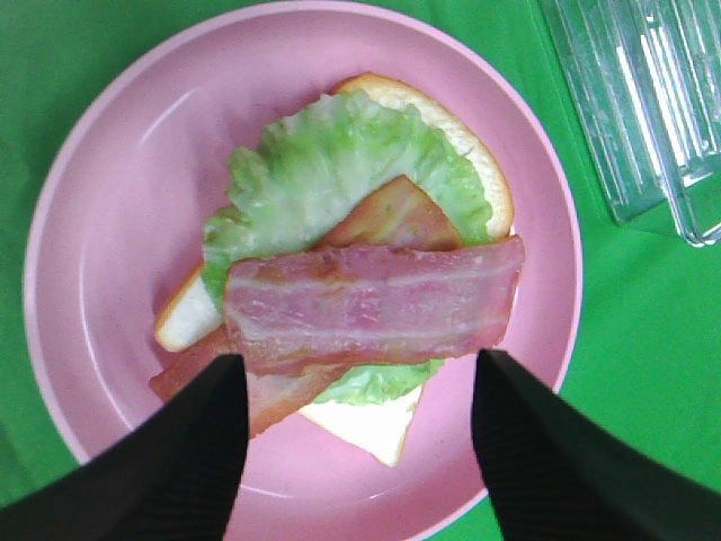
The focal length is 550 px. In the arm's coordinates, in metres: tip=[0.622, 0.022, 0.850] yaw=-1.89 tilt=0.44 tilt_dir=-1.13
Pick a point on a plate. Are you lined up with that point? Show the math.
Plate: pixel (139, 174)
Where the gripper would land: (281, 321)
Gap right in the image ≈ -0.046 m
Gap up in the image ≈ 0.051 m
Image right, in the arm's axes = (cos(yaw), sin(yaw)) = (cos(-1.89), sin(-1.89)) = (-0.314, -0.949)
Image up, in the arm's axes = (-sin(yaw), cos(yaw)) = (0.949, -0.314)
Move = gap right × image right + gap up × image up = -0.046 × (-0.314, -0.949) + 0.051 × (0.949, -0.314) = (0.063, 0.028) m
Target = tip + move = (0.622, 0.022) + (0.063, 0.028) = (0.685, 0.050) m
Distance to move = √(0.063² + 0.028²) = 0.069 m
Lined up (within 0.02 m)? 0.069 ≥ 0.02, so no
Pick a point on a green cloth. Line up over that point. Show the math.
Green cloth: pixel (644, 374)
Where the gripper would land: (281, 321)
Gap right in the image ≈ 0.201 m
Gap up in the image ≈ -0.044 m
Image right, in the arm's axes = (cos(yaw), sin(yaw)) = (cos(-1.89), sin(-1.89)) = (-0.314, -0.949)
Image up, in the arm's axes = (-sin(yaw), cos(yaw)) = (0.949, -0.314)
Move = gap right × image right + gap up × image up = 0.201 × (-0.314, -0.949) + (-0.044) × (0.949, -0.314) = (-0.105, -0.177) m
Target = tip + move = (0.622, 0.022) + (-0.105, -0.177) = (0.517, -0.155) m
Distance to move = √((-0.105)² + (-0.177)²) = 0.206 m
Lined up before the move (within 0.02 m)? 0.206 ≥ 0.02, so no
